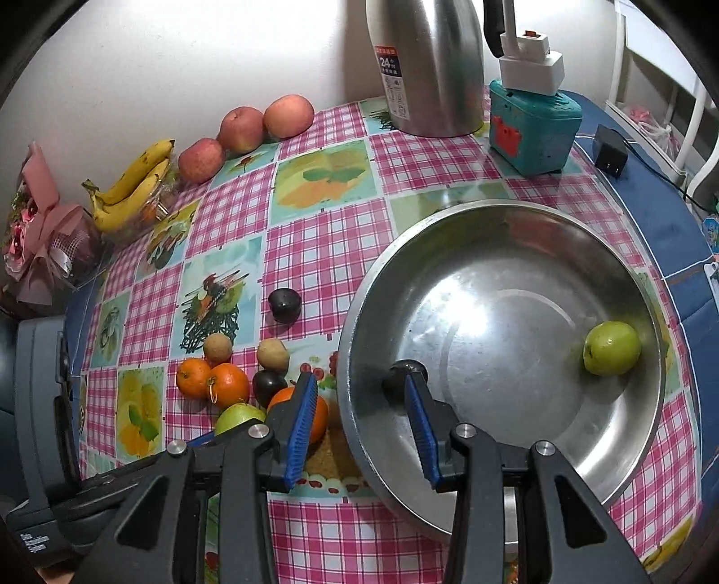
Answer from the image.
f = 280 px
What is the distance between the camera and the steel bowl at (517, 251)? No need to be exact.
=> 19 centimeters
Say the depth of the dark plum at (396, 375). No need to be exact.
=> 16 centimeters
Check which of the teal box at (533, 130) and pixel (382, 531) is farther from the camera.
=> the teal box at (533, 130)
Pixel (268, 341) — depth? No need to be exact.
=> 19 centimeters
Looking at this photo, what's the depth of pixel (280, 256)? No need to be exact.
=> 25 centimeters
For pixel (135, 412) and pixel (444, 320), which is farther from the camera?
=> pixel (135, 412)
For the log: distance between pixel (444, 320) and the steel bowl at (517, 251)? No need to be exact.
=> 8 centimeters
